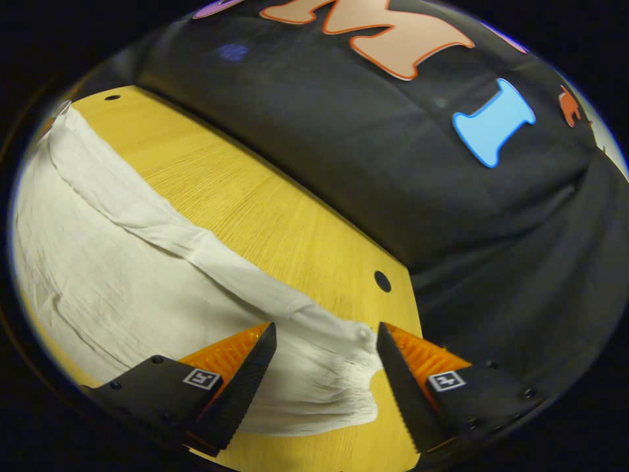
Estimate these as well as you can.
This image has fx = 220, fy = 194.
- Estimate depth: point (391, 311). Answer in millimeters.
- about 355 millimeters
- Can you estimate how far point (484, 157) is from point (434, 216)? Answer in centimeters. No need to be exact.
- about 20 centimeters
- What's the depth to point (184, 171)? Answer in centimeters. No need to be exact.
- about 24 centimeters
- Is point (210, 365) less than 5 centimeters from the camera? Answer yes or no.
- no
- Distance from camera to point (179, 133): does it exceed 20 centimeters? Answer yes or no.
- yes
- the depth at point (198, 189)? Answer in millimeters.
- about 240 millimeters
